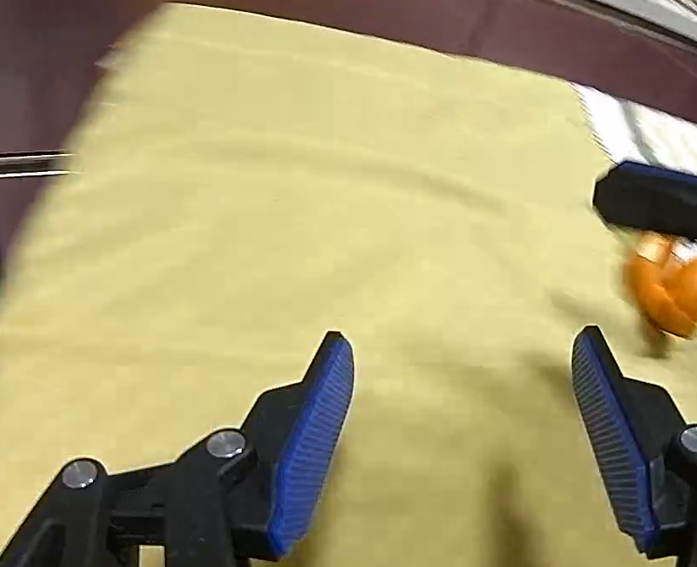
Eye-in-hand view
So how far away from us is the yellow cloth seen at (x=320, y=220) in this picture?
9.0 inches, roughly.
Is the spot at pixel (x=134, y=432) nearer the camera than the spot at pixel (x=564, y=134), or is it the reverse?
That would be the spot at pixel (x=134, y=432).
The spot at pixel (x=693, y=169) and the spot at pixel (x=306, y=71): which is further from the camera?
It's the spot at pixel (x=693, y=169).
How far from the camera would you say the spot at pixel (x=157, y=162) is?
The camera is 8.8 inches from the spot at pixel (x=157, y=162).
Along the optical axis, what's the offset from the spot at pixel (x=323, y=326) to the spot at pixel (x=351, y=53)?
By about 6.4 inches.
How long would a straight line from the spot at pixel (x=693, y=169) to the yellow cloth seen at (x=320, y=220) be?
I'd say 14.4 inches.
